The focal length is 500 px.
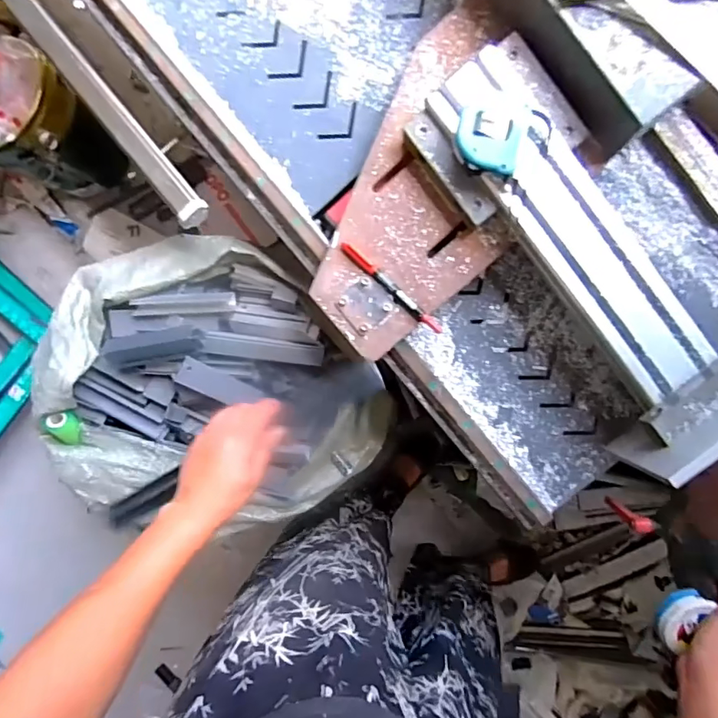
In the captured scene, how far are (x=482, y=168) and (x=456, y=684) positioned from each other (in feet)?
1.760

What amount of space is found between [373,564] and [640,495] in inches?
28.86

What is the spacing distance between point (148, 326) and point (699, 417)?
65.8 centimetres

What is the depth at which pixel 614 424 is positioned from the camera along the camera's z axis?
1.902ft

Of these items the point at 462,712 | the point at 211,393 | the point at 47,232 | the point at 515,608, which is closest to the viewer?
the point at 462,712

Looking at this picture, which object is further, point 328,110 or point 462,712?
point 328,110

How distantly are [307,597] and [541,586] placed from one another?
37.79 inches

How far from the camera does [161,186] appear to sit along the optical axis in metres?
0.628

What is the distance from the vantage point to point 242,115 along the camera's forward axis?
2.045 ft

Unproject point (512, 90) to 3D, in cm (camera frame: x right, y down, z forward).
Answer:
(14.7, -25.0, 50.5)

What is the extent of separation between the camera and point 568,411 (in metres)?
0.588

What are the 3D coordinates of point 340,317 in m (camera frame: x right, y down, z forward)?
(-0.019, -0.041, 0.566)

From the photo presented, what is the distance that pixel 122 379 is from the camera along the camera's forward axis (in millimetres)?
705

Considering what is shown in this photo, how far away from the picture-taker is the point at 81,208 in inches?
53.61

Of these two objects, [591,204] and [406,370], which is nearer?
[591,204]

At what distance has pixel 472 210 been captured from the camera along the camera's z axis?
52.4 centimetres

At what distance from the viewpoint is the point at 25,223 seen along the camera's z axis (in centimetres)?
136.9

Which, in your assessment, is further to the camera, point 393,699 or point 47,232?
point 47,232

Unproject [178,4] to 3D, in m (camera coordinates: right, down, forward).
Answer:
(-0.199, -0.389, 0.632)

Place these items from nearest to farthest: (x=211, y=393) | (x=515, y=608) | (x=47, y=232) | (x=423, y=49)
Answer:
(x=423, y=49) < (x=211, y=393) < (x=515, y=608) < (x=47, y=232)

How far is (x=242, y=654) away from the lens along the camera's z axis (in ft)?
1.444

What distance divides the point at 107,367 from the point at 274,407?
12.32 inches

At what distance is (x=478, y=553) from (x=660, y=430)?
0.959 meters
